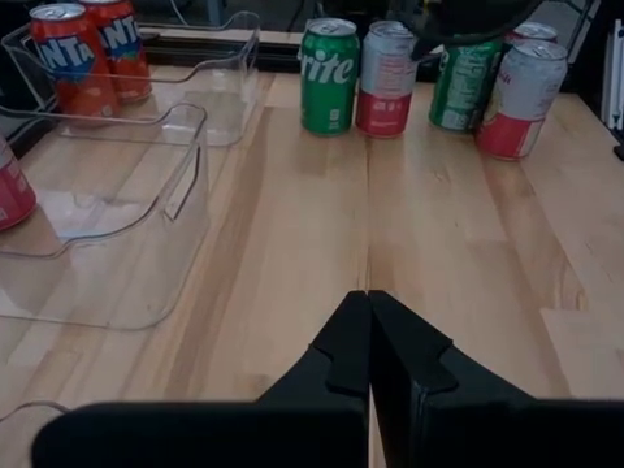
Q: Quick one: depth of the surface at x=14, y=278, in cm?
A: 34.8 cm
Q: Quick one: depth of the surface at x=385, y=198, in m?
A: 0.442 m
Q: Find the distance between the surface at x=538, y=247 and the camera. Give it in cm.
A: 39.3 cm
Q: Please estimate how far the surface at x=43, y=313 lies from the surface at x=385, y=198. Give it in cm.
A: 32.1 cm
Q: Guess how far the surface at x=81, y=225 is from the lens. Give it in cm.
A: 39.8 cm
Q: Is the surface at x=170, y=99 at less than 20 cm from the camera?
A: no
